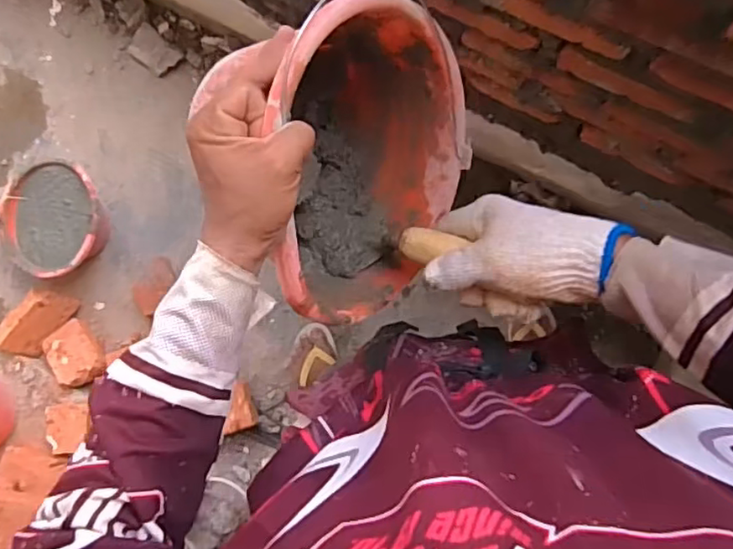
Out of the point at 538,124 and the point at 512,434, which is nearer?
the point at 512,434

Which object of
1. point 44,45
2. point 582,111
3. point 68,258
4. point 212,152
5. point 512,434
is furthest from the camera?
point 44,45

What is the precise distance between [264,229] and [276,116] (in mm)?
73

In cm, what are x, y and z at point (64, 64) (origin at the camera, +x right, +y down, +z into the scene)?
(-79.2, -54.9, 152.0)

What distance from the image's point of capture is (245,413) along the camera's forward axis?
53.46 inches

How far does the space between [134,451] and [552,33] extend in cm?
69.9

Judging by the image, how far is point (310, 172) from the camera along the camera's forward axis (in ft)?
1.688

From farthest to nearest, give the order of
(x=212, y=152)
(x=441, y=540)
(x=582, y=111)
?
(x=582, y=111), (x=212, y=152), (x=441, y=540)

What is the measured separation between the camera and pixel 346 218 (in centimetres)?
56.4

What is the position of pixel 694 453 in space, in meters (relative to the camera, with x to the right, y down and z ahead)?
(0.168, 0.091, 0.334)

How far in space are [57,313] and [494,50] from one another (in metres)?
1.162

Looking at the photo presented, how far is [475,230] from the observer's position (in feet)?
1.551

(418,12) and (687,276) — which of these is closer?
(687,276)

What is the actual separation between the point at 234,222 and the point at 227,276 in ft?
0.116

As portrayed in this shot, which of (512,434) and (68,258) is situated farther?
(68,258)

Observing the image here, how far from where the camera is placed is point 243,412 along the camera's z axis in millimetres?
1357

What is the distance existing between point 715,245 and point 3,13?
5.841 feet

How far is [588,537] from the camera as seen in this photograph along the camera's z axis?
23.0 centimetres

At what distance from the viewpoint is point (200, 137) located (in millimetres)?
365

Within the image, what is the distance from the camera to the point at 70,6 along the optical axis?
154.1 centimetres

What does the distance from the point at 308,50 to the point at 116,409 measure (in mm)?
251

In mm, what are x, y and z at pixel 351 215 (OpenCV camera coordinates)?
(-15, -55, 567)

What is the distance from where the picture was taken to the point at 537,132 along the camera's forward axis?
3.682 feet
